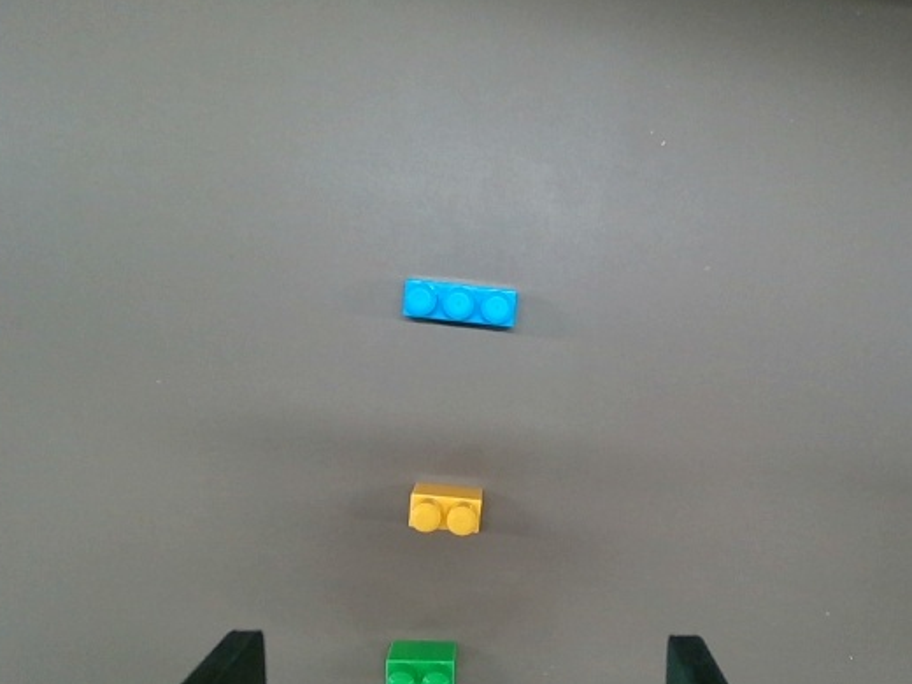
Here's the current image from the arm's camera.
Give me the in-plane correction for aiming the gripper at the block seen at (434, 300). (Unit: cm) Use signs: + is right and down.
(-5.5, -10.2)
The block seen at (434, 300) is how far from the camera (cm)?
56.6
